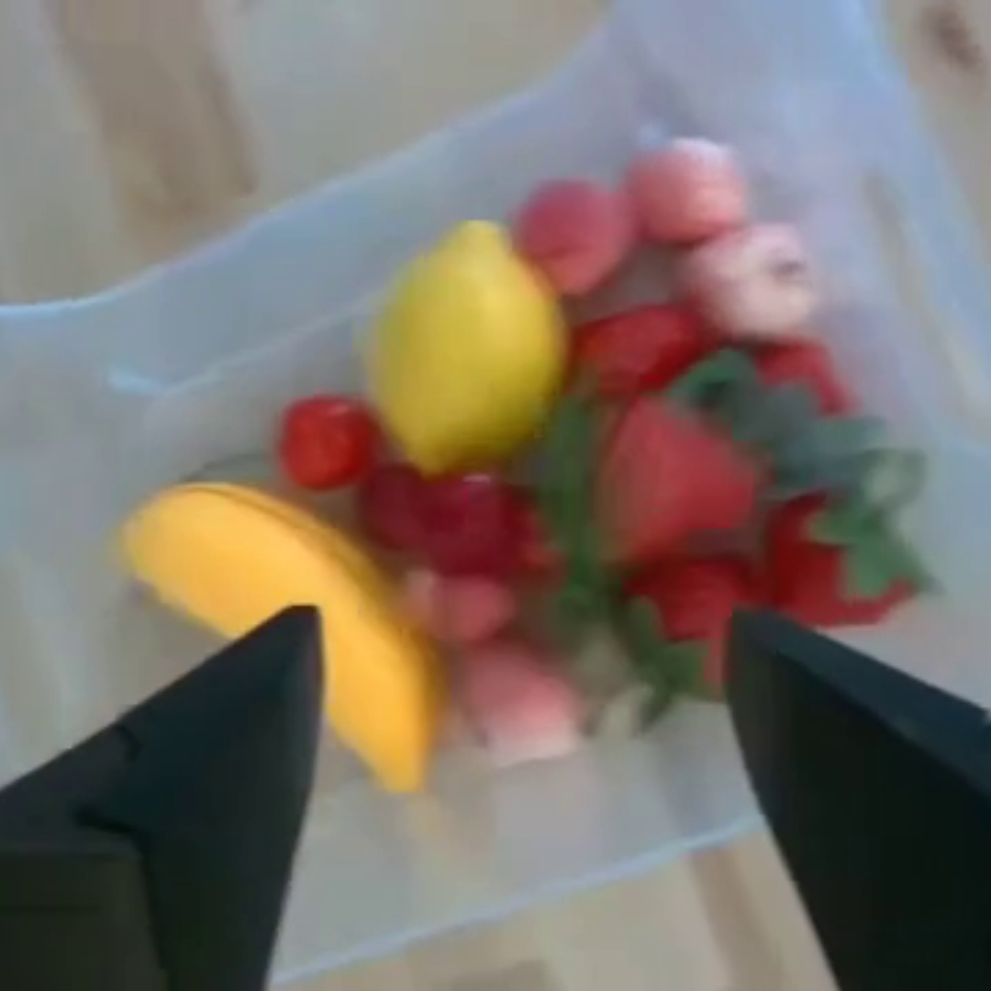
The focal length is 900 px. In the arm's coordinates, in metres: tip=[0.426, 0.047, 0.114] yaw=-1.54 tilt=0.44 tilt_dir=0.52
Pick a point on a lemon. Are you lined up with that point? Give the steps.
Lemon: at (463, 342)
Where the gripper would land: (599, 589)
Offset right in the picture ≈ -0.028 m
Offset up in the picture ≈ 0.052 m
Picture right, in the arm's axes = (cos(yaw), sin(yaw)) = (cos(-1.54), sin(-1.54)) = (0.031, -1.000)
Picture up, in the arm's axes = (-sin(yaw), cos(yaw)) = (1.000, 0.031)
Move = offset right × picture right + offset up × picture up = -0.028 × (0.031, -1.000) + 0.052 × (1.000, 0.031) = (0.051, 0.030) m
New position = tip + move = (0.426, 0.047) + (0.051, 0.030) = (0.477, 0.077) m
Length of the move = √(0.051² + 0.030²) = 0.059 m
Lined up (within 0.02 m)? 0.059 ≥ 0.02, so no
